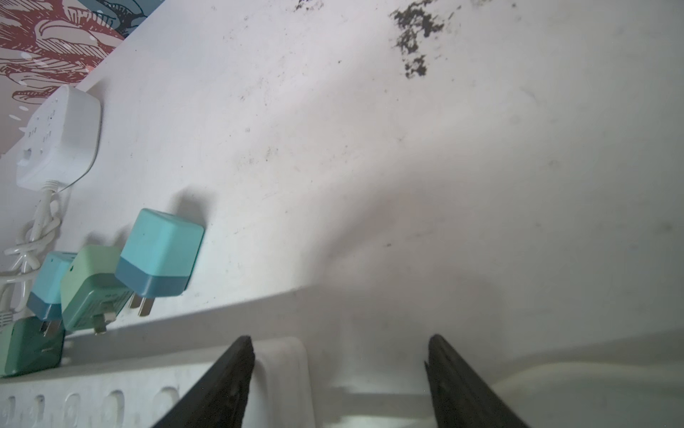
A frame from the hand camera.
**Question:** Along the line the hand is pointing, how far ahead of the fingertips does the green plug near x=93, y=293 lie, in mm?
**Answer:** 64 millimeters

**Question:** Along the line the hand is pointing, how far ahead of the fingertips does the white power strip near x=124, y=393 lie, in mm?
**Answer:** 11 millimeters

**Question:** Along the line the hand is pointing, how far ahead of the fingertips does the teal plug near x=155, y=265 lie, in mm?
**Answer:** 54 millimeters

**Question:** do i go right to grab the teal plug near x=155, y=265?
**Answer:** No

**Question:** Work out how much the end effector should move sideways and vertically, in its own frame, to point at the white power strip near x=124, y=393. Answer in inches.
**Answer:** 4.4 inches to the left, 1.9 inches down

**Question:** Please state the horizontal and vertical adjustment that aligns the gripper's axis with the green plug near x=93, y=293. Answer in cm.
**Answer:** 16.9 centimeters to the left, 3.5 centimeters down

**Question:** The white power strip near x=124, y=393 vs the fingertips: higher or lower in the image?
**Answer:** Lower

